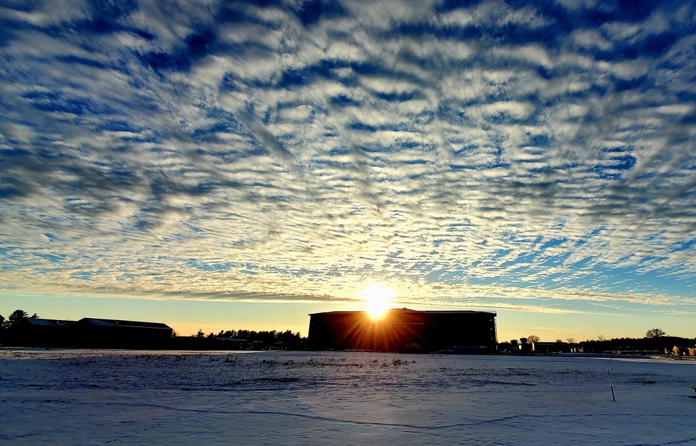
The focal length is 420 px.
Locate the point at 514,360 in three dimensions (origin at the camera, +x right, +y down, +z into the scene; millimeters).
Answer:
(24245, 19943, 61562)

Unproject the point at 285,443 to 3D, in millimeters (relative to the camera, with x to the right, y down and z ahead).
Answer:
(-1170, 4097, 7859)

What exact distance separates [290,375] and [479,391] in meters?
11.4

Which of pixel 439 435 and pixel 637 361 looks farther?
pixel 637 361

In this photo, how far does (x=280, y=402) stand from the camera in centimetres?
1332

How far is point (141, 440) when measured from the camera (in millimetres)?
7906

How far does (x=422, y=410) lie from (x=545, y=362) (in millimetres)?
48250

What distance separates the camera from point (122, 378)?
65.3 ft

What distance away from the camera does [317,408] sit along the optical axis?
1217cm

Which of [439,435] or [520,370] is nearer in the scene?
[439,435]

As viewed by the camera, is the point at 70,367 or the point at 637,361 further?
the point at 637,361

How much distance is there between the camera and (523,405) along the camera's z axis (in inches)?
531

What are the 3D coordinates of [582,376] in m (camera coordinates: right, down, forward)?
(15.44, 10.11, 27.81)

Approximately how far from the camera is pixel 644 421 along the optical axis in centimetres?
1092

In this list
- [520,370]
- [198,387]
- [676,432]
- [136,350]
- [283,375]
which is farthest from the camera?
[136,350]

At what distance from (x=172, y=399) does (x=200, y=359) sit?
31.3 m

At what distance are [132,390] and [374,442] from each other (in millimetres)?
11220

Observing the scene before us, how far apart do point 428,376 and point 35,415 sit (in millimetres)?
20522

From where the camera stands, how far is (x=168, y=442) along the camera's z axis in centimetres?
776

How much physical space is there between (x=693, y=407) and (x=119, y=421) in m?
17.1

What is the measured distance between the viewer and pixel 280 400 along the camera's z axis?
13812 mm

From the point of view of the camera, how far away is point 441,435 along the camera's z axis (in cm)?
883

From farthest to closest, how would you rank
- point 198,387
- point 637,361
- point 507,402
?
point 637,361 → point 198,387 → point 507,402
